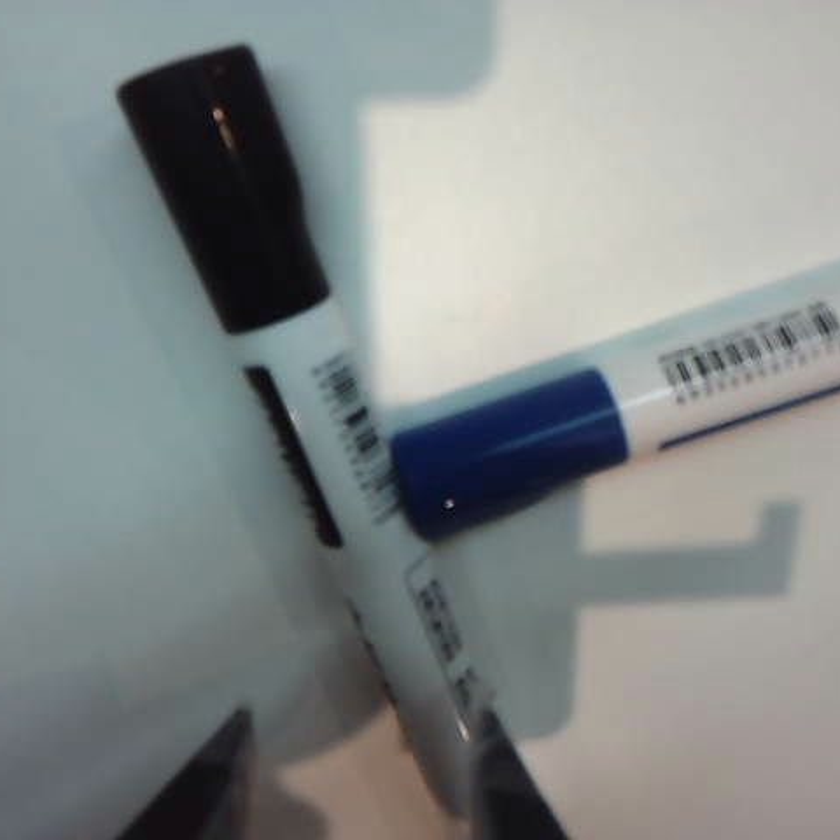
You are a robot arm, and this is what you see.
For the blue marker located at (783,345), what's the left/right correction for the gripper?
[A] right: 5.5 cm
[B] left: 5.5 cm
A
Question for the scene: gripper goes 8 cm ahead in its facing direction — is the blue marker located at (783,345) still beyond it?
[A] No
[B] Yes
A
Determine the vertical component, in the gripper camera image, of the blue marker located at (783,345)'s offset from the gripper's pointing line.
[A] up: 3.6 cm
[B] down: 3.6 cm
A
